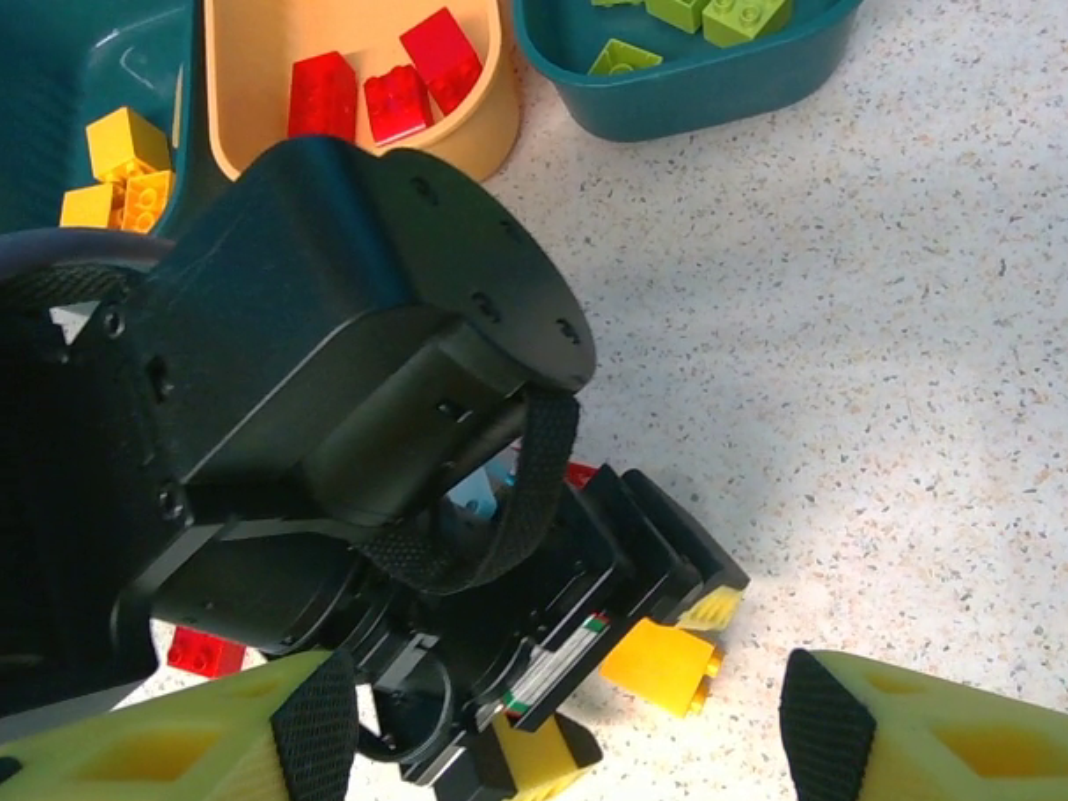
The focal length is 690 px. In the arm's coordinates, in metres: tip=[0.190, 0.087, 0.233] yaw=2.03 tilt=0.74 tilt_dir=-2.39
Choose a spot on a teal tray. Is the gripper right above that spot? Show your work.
Teal tray: pixel (706, 87)
Where the gripper would land: (701, 627)
Gap right in the picture ≈ 0.020 m
Gap up in the picture ≈ 0.234 m
Picture right, in the arm's axes = (cos(yaw), sin(yaw)) = (cos(2.03), sin(2.03)) = (-0.443, 0.896)
Picture up, in the arm's axes = (-sin(yaw), cos(yaw)) = (-0.896, -0.443)
Move = gap right * picture right + gap up * picture up = 0.020 * (-0.443, 0.896) + 0.234 * (-0.896, -0.443) = (-0.219, -0.086) m
New position = tip + move = (0.190, 0.087) + (-0.219, -0.086) = (-0.029, 0.001) m
Distance to move = sqrt((-0.219)^2 + (-0.086)^2) = 0.235 m
Lined up (within 0.02 m)? 0.235 >= 0.02, so no
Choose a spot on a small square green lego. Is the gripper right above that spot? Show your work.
Small square green lego: pixel (722, 30)
Where the gripper would land: (701, 627)
Gap right in the picture ≈ 0.029 m
Gap up in the picture ≈ 0.289 m
Picture right, in the arm's axes = (cos(yaw), sin(yaw)) = (cos(2.03), sin(2.03)) = (-0.443, 0.896)
Picture up, in the arm's axes = (-sin(yaw), cos(yaw)) = (-0.896, -0.443)
Move = gap right * picture right + gap up * picture up = 0.029 * (-0.443, 0.896) + 0.289 * (-0.896, -0.443) = (-0.272, -0.102) m
New position = tip + move = (0.190, 0.087) + (-0.272, -0.102) = (-0.082, -0.015) m
Distance to move = sqrt((-0.272)^2 + (-0.102)^2) = 0.290 m
Lined up (within 0.02 m)? 0.290 >= 0.02, so no
